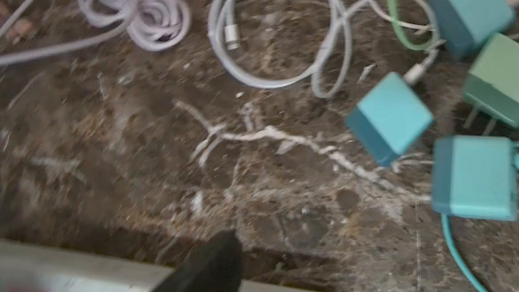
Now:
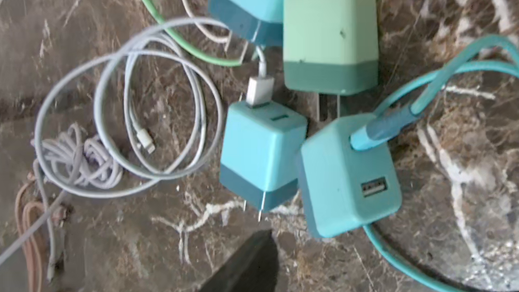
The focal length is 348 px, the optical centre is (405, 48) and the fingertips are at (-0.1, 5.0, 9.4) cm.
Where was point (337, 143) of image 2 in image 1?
[507, 155]
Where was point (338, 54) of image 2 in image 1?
out of view
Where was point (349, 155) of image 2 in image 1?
[510, 168]
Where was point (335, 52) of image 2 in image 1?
out of view
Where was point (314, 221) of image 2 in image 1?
[448, 196]
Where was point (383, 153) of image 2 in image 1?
[514, 178]
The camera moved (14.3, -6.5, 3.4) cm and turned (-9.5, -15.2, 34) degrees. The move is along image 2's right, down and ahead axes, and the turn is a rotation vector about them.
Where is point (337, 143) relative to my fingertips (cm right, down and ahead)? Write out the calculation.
Same point in image 1: (507, 155)
Lens distortion: small
Corrected for the turn = (507, 155) rotated by (9.5, 15.2, -34) degrees = (642, -4)
Disparity in x = 642 − 337 = 305 px
Pixels from centre = 642 − 405 = 237 px
Depth = (focal length × move right − pixels from centre × move ahead) / disparity = (348 × 14.3 − 237 × 3.4) / 305 = (4976.4 − 805.8) / 305 = 4170.6 / 305 = 13.7 cm
Right of the camera ≈ -2.7 cm
Down from the camera ≈ 3.5 cm
Offset = (right, down, depth) − fingertips = (-2.7, 3.5, 13.7) − (-0.1, 5.0, 9.4) = (-2.6, -1.5, 4.3) cm
Would the fingertips close on that exact spot? no
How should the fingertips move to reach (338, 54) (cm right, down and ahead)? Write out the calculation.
Same point in image 1: out of view, so can't triangulate
Depth by eye ≈ 14.8 cm
Right of the camera = (x − centre x) × depth / focal length = (338 − 405) × 14.8 / 348 = -2.8 cm
Down from the camera = (y − centre y) × depth / focal length = (54 − 48) × 14.8 / 348 = 0.3 cm
Offset = (right, down, depth) − fingertips = (-2.8, 0.3, 14.8) − (-0.1, 5.0, 9.4) = (-2.7, -4.7, 5.4) cm
Would the fingertips close on that exact spot? no
